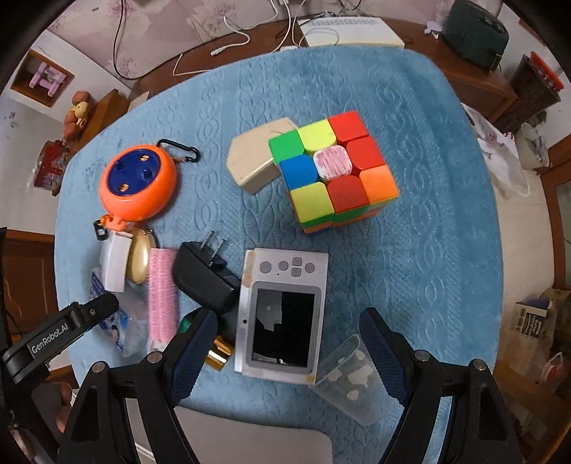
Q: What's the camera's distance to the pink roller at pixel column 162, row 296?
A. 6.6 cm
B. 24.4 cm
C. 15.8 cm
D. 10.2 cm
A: C
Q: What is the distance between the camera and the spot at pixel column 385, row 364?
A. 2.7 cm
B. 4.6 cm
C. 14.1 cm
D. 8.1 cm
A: D
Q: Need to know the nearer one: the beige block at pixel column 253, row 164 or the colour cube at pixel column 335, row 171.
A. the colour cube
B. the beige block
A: A
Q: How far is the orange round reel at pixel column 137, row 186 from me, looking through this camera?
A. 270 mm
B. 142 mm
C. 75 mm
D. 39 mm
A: B
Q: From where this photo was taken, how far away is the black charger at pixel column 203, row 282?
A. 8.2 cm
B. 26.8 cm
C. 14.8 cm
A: C
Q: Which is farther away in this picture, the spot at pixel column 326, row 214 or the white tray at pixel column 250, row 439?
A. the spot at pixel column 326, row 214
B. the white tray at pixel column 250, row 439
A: B
